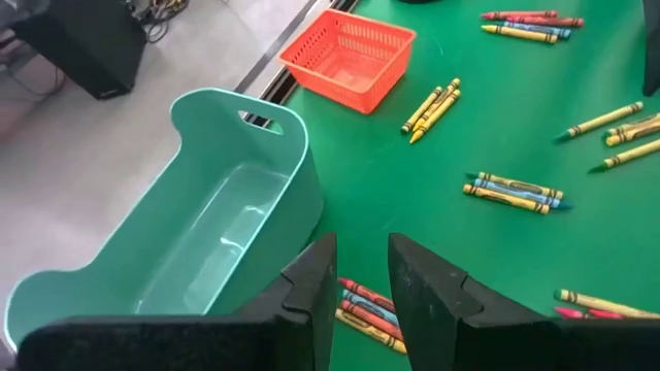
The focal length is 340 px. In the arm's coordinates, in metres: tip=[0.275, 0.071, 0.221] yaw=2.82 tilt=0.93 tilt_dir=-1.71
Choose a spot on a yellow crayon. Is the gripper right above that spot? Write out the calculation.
Yellow crayon: at (393, 345)
Going straight down, the gripper lands at: (406, 341)
Gap right in the picture ≈ -0.011 m
Gap up in the picture ≈ -0.004 m
Picture right, in the arm's axes = (cos(yaw), sin(yaw)) = (cos(2.82), sin(2.82)) = (-0.949, 0.316)
Picture up, in the arm's axes = (-sin(yaw), cos(yaw)) = (-0.316, -0.949)
Move = gap right × picture right + gap up × picture up = -0.011 × (-0.949, 0.316) + (-0.004) × (-0.316, -0.949) = (0.012, 0.000) m
Target = tip + move = (0.275, 0.071) + (0.012, 0.000) = (0.287, 0.071) m
Length of the move = √(0.012² + 0.000²) = 0.012 m
Lined up (within 0.02 m)? 0.012 < 0.02, so yes
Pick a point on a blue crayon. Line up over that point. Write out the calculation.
Blue crayon: at (352, 297)
Going straight down, the gripper lands at: (406, 341)
Gap right in the picture ≈ -0.047 m
Gap up in the picture ≈ 0.040 m
Picture right, in the arm's axes = (cos(yaw), sin(yaw)) = (cos(2.82), sin(2.82)) = (-0.949, 0.316)
Picture up, in the arm's axes = (-sin(yaw), cos(yaw)) = (-0.316, -0.949)
Move = gap right × picture right + gap up × picture up = -0.047 × (-0.949, 0.316) + 0.040 × (-0.316, -0.949) = (0.032, -0.053) m
Target = tip + move = (0.275, 0.071) + (0.032, -0.053) = (0.307, 0.018) m
Length of the move = √(0.032² + (-0.053)²) = 0.062 m
Lined up before the move (within 0.02 m)? 0.062 ≥ 0.02, so no
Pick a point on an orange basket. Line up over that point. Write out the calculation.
Orange basket: at (347, 57)
Going straight down, the gripper lands at: (406, 341)
Gap right in the picture ≈ -0.041 m
Gap up in the picture ≈ 0.385 m
Picture right, in the arm's axes = (cos(yaw), sin(yaw)) = (cos(2.82), sin(2.82)) = (-0.949, 0.316)
Picture up, in the arm's axes = (-sin(yaw), cos(yaw)) = (-0.316, -0.949)
Move = gap right × picture right + gap up × picture up = -0.041 × (-0.949, 0.316) + 0.385 × (-0.316, -0.949) = (-0.083, -0.378) m
Target = tip + move = (0.275, 0.071) + (-0.083, -0.378) = (0.192, -0.307) m
Length of the move = √((-0.083)² + (-0.378)²) = 0.387 m
Lined up before the move (within 0.02 m)? 0.387 ≥ 0.02, so no
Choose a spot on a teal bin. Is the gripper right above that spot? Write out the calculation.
Teal bin: at (219, 225)
Going straight down, the gripper lands at: (406, 341)
Gap right in the picture ≈ -0.208 m
Gap up in the picture ≈ 0.136 m
Picture right, in the arm's axes = (cos(yaw), sin(yaw)) = (cos(2.82), sin(2.82)) = (-0.949, 0.316)
Picture up, in the arm's axes = (-sin(yaw), cos(yaw)) = (-0.316, -0.949)
Move = gap right × picture right + gap up × picture up = -0.208 × (-0.949, 0.316) + 0.136 × (-0.316, -0.949) = (0.154, -0.195) m
Target = tip + move = (0.275, 0.071) + (0.154, -0.195) = (0.429, -0.124) m
Length of the move = √(0.154² + (-0.195)²) = 0.248 m
Lined up (within 0.02 m)? 0.248 ≥ 0.02, so no
